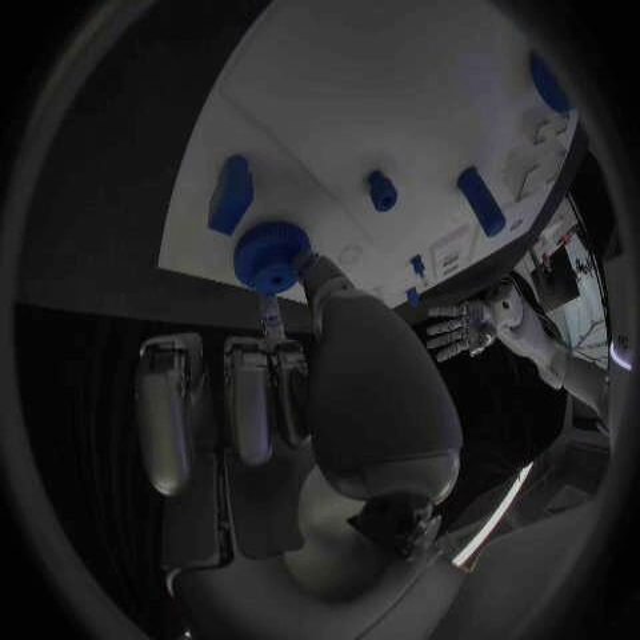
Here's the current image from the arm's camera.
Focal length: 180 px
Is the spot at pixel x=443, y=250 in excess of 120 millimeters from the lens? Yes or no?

yes

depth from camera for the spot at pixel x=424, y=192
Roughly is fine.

~94 millimeters

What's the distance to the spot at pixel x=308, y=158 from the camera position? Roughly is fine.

~67 millimeters

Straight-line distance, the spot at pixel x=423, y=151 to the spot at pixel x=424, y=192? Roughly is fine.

~30 millimeters

